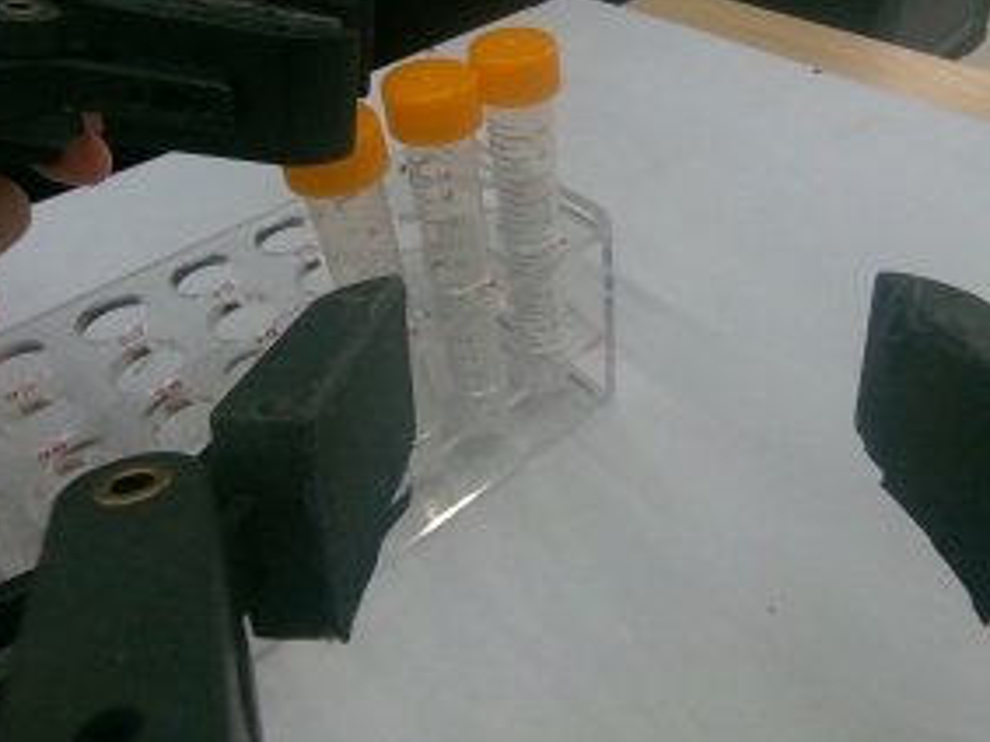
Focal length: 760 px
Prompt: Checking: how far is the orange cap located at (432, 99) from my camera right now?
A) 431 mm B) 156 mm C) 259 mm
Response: B)

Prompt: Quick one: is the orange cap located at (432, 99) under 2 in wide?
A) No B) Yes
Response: B)

